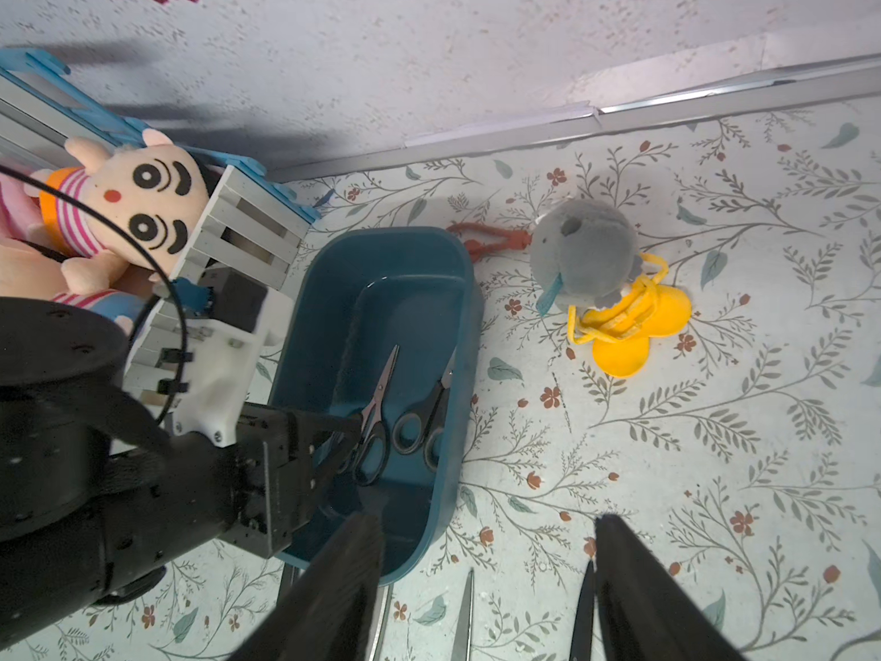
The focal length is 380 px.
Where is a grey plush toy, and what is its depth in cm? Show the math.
Position in the image: (585, 249)
Endpoints: (530, 259), (638, 249)
Size in pixels = sqrt((638 - 530)^2 + (259 - 249)^2) = 108 px
True size: about 7.5 cm
Distance = focal length * true size / size in pixels = 380 * 7.5 / 108 = 26.4 cm
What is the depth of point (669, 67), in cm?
36.3
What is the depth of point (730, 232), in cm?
30.0
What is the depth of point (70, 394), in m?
0.14
